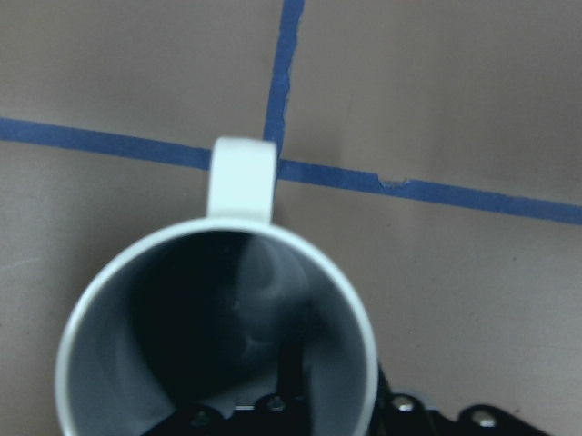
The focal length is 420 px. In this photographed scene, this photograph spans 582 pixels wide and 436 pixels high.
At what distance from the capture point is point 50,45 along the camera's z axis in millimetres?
192

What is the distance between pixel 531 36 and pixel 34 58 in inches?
9.44

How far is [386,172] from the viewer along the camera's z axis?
0.211m

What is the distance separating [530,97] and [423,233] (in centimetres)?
8.8

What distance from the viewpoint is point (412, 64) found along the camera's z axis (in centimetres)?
20.8

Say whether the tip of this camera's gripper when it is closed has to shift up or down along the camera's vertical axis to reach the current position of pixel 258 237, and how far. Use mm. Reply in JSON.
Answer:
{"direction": "up", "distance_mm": 49}

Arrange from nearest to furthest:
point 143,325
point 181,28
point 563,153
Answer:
point 143,325, point 181,28, point 563,153

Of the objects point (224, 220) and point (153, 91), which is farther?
point (153, 91)

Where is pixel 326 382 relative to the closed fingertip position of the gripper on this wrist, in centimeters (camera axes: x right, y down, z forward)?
(-0.1, 0.0, -1.3)

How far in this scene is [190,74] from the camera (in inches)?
7.81

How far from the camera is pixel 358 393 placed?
5.25 inches

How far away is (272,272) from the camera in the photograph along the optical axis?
19.9 cm

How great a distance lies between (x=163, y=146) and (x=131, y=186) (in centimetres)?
2.4

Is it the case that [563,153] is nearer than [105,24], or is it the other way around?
[105,24]

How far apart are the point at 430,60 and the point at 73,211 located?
18.7cm

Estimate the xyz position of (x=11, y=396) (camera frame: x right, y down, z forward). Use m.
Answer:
(-0.137, 0.086, 0.203)

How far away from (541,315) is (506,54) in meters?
0.138

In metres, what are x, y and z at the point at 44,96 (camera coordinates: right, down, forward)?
(-0.114, -0.057, 0.193)

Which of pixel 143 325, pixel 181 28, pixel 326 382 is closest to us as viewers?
pixel 326 382

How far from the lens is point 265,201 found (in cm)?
12.3

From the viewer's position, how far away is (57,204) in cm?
19.8

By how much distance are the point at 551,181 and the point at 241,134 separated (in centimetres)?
16.2

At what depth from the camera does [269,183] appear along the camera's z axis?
0.405ft

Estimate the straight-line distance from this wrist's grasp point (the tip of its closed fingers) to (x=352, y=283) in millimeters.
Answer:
62

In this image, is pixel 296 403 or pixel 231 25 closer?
pixel 296 403

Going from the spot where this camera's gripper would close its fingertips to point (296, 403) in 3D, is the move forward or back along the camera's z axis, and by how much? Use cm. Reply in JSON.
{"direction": "back", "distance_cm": 4.5}

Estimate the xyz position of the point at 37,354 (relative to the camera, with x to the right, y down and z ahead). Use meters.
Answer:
(-0.123, 0.065, 0.202)
